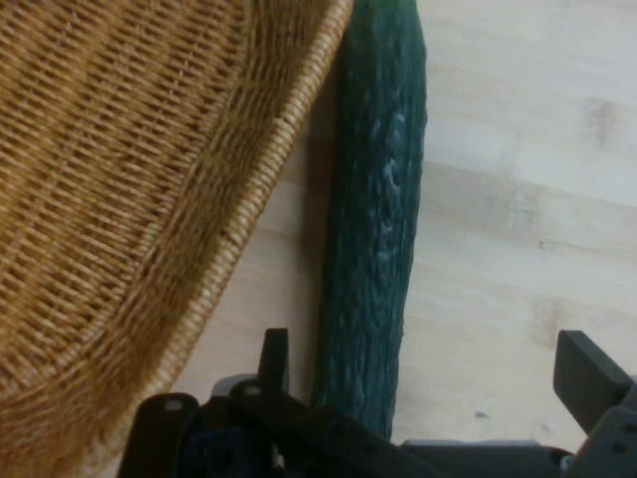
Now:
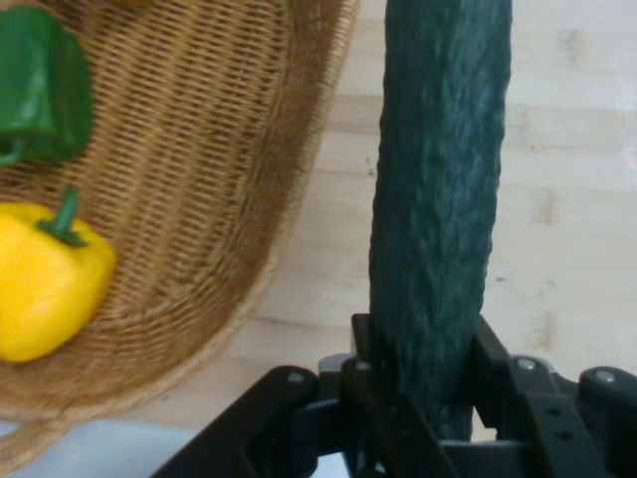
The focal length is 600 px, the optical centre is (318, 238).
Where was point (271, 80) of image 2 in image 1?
[214, 101]
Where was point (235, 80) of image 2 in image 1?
[166, 93]
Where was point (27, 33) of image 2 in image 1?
out of view
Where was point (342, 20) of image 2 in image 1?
[323, 37]
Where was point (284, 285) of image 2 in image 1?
[188, 382]
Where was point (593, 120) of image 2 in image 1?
[619, 221]
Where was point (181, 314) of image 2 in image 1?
[29, 410]
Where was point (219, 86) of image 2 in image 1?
[143, 97]
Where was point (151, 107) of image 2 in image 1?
[44, 110]
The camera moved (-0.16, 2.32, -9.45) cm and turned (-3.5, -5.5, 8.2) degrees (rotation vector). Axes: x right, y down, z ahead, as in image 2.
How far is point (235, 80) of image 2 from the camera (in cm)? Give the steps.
In image 1: (166, 93)
Lens distortion: small
With the camera's turn undone = (166, 93) rotated by (3.5, 5.5, -8.2) degrees = (203, 76)
Disparity in x = 203 - 235 = -32 px
Pixels from centre = 203 - 318 = -115 px
Depth = (focal length * move right - pixels from centre * move ahead) / disparity = (600 * (-0.16) - (-115) * (-9.45)) / (-32) = (-96 - 1086.75) / (-32) = -1182.75 / (-32) = 37.0 cm
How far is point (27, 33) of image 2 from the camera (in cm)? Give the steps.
In image 1: out of view, so can't triangulate
Depth ~ 32.5 cm
